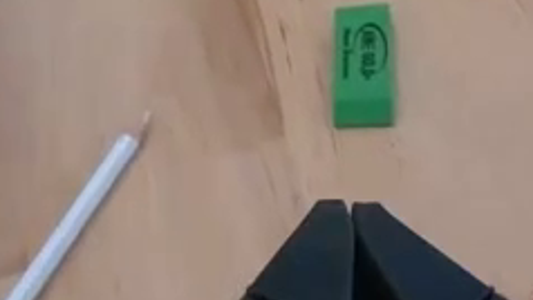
the green eraser seen at 363,75 span across: 2 cm
range to the green eraser seen at 363,75: 25 cm
real distance the white pencil seen at 39,272 to the green eraser seen at 363,75: 12 cm
